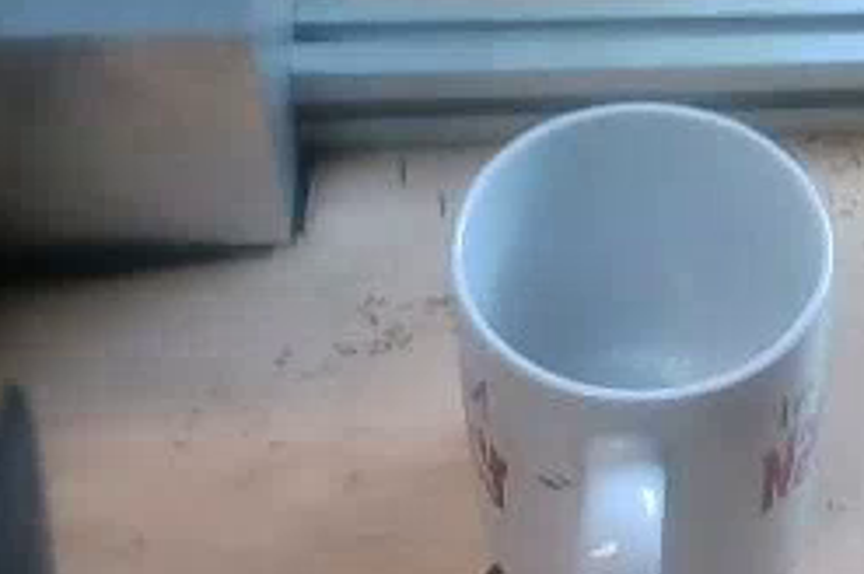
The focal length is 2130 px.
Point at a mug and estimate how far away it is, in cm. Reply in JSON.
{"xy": [645, 334], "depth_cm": 51.5}
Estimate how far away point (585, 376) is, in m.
0.514
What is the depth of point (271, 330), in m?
0.550
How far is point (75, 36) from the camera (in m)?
0.512
